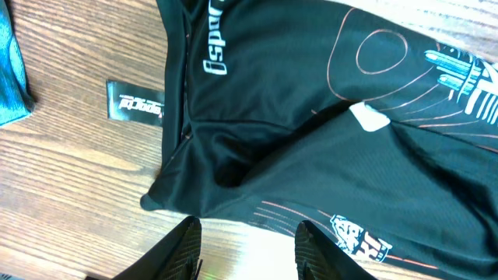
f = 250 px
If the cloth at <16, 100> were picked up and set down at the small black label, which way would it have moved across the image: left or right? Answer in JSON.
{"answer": "right"}

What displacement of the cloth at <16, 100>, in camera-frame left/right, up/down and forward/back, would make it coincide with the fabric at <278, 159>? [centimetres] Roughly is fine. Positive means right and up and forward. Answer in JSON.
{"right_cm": 19, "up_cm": -4, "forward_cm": 0}

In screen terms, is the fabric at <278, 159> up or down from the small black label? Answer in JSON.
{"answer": "down"}

